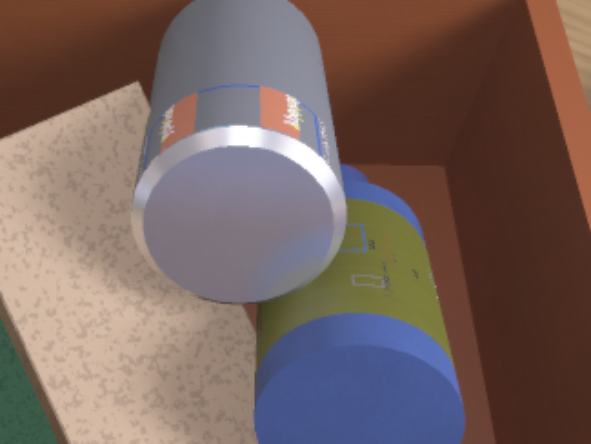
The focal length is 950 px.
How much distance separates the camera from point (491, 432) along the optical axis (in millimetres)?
412

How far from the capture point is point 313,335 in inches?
11.24

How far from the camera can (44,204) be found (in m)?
0.307

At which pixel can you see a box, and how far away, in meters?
(102,310), 0.310 meters

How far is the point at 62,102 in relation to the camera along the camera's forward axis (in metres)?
0.424

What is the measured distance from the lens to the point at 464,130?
17.99 inches

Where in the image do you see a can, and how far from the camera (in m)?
(239,153), 0.275 m
